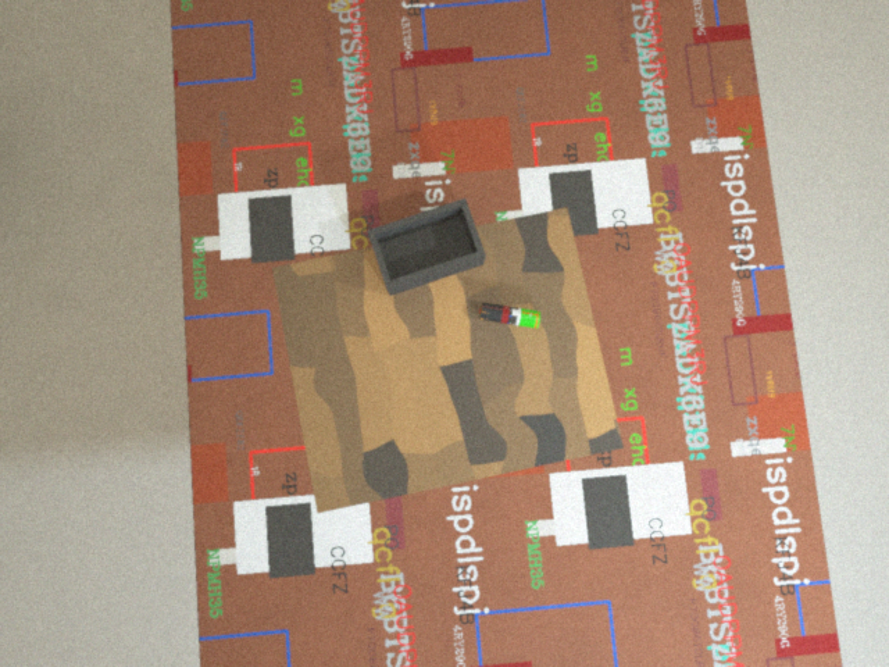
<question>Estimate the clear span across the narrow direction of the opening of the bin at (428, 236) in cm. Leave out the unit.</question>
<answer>5.7</answer>
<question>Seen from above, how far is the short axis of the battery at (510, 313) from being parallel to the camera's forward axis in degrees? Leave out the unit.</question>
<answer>9</answer>
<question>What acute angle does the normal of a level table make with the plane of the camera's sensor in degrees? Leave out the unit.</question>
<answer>84</answer>
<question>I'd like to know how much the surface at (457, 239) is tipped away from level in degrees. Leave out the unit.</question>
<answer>0</answer>
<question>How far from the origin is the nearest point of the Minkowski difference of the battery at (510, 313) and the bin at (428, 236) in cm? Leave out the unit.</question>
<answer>4.5</answer>
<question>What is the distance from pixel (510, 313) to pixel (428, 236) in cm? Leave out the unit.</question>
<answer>13.7</answer>
